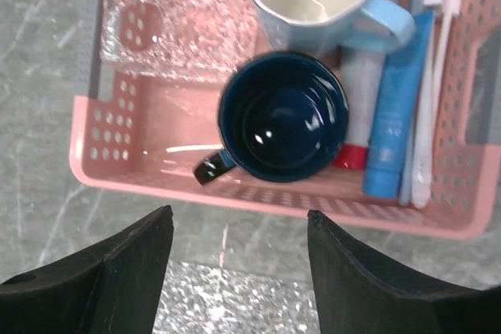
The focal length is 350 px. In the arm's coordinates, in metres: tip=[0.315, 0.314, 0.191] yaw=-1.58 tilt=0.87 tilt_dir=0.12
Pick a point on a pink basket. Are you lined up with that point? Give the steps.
Pink basket: at (134, 131)
Going straight down, the gripper lands at: (267, 194)
Error right in the picture ≈ -0.129 m
Error up in the picture ≈ 0.055 m
Picture right, in the arm's axes = (cos(yaw), sin(yaw)) = (cos(-1.58), sin(-1.58)) = (-0.009, -1.000)
Picture up, in the arm's axes = (-sin(yaw), cos(yaw)) = (1.000, -0.009)
Move = error right × picture right + error up × picture up = -0.129 × (-0.009, -1.000) + 0.055 × (1.000, -0.009) = (0.056, 0.129) m
Goal = tip + move = (0.315, 0.314) + (0.056, 0.129) = (0.371, 0.443) m
Distance to move = √(0.056² + 0.129²) = 0.141 m
Lined up (within 0.02 m)? 0.141 ≥ 0.02, so no
